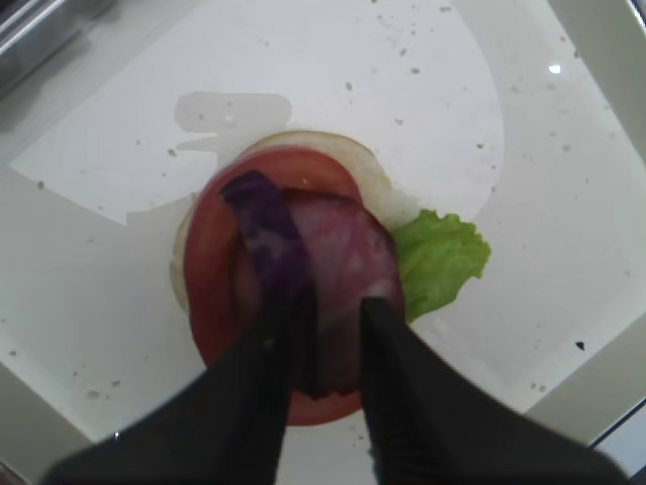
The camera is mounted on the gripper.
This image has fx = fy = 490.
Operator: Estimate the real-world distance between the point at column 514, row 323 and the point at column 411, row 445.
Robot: 15.3 centimeters.
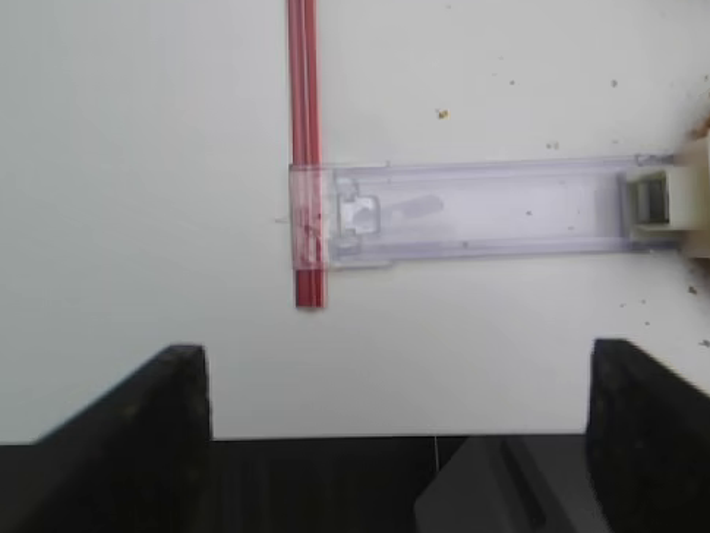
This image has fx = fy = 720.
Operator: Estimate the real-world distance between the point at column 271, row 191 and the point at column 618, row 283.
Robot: 13.3 centimeters.
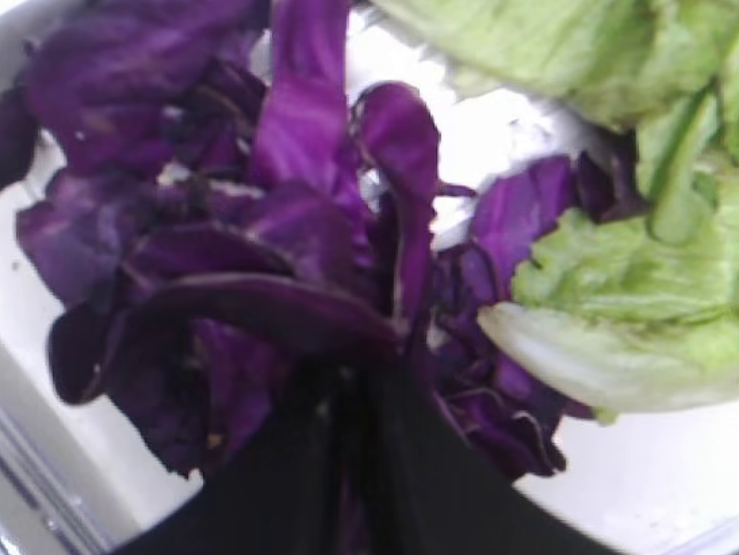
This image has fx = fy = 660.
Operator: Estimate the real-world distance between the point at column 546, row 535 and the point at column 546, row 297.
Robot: 8.1 centimeters.
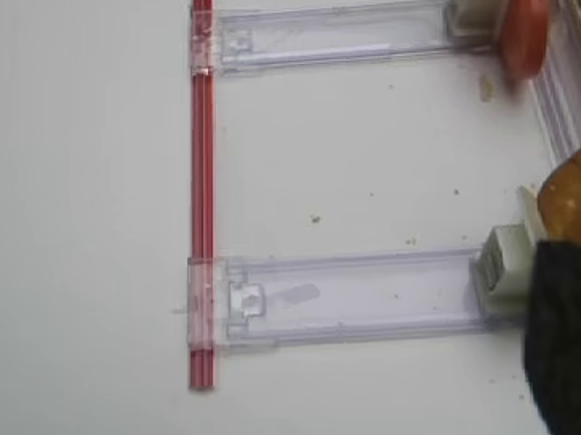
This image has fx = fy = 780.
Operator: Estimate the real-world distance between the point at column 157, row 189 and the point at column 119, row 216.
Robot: 2.2 centimeters.
